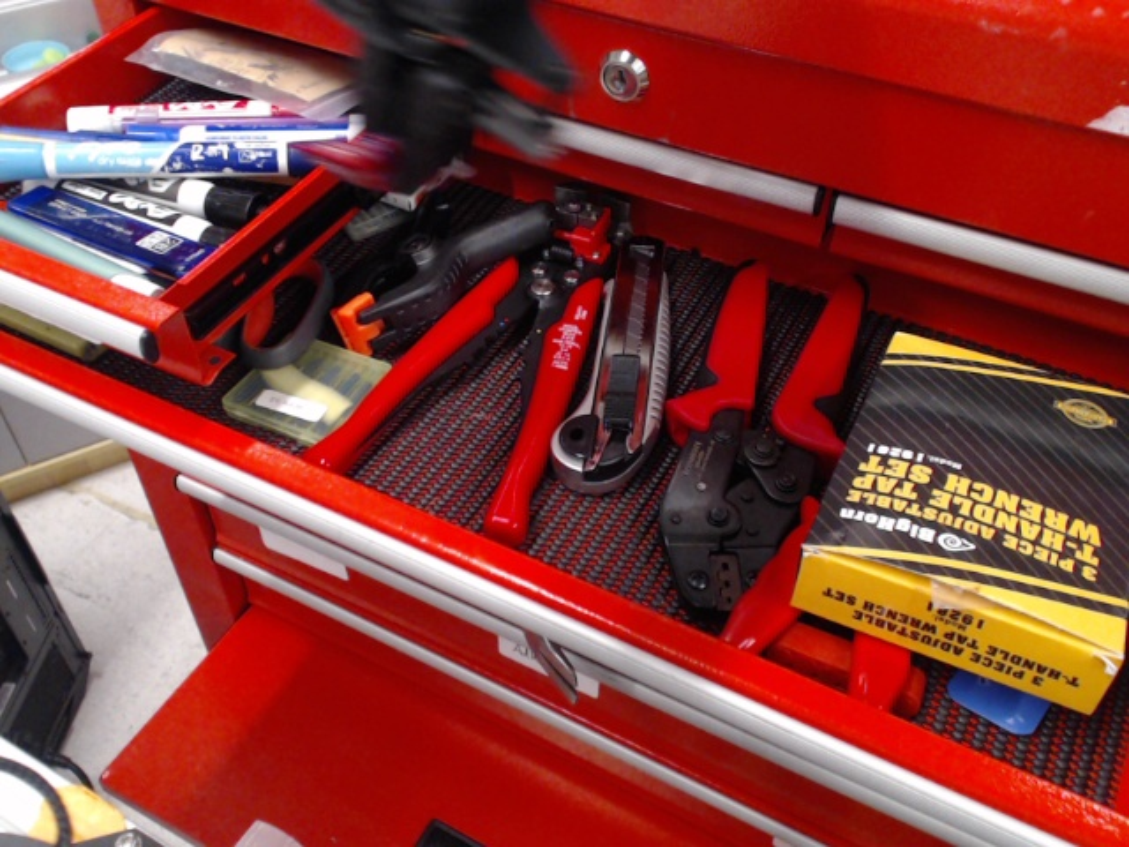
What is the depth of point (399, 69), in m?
0.336
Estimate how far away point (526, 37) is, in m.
0.307
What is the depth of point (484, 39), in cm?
30.1
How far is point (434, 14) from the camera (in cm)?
30.2
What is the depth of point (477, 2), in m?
0.304
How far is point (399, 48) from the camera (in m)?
0.328
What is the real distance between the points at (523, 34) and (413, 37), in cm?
3.8
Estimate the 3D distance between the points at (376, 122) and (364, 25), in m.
0.034
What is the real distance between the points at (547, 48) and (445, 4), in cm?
3.1
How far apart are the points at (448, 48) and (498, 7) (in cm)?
2.2
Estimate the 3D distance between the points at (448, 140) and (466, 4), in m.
0.042
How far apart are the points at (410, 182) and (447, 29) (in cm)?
5.9
